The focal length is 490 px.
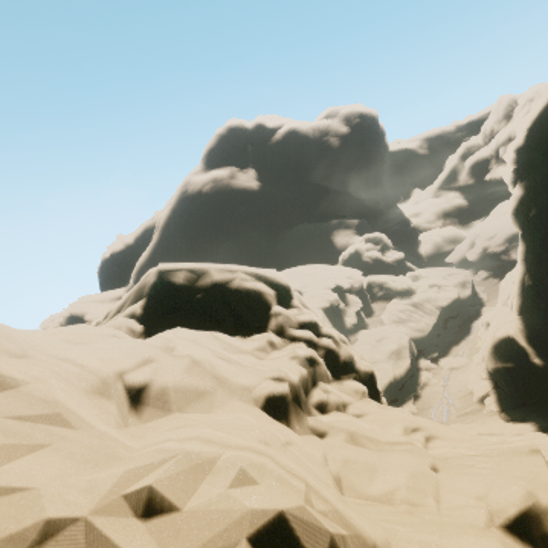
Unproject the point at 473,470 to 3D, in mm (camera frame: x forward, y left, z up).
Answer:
(7406, -3280, -3234)

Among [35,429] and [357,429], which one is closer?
[35,429]

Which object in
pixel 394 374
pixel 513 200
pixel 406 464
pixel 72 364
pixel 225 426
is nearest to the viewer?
pixel 225 426

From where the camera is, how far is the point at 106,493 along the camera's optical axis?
4.22 m

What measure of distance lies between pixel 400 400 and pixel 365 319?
11742 millimetres

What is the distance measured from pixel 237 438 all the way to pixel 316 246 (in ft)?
228

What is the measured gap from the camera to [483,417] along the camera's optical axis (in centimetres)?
3241

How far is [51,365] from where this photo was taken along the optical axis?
20.1ft

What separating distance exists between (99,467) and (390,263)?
60.1 m

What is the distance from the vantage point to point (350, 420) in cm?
852

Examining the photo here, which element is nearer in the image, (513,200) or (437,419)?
(513,200)

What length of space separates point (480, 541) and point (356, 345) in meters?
37.1

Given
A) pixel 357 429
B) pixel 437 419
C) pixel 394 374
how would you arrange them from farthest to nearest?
pixel 394 374 → pixel 437 419 → pixel 357 429

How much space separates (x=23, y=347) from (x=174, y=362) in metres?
2.05

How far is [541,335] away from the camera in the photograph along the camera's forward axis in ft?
102

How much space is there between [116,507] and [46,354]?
9.42 feet

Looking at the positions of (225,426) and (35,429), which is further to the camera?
(225,426)

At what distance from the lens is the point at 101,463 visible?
4.78 metres

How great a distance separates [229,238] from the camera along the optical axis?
77238mm

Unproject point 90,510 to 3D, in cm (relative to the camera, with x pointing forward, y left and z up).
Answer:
(404, 152, -200)

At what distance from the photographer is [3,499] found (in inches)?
158

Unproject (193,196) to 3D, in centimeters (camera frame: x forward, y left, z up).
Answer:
(8291, 1269, 1203)

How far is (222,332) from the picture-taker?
10.6 meters
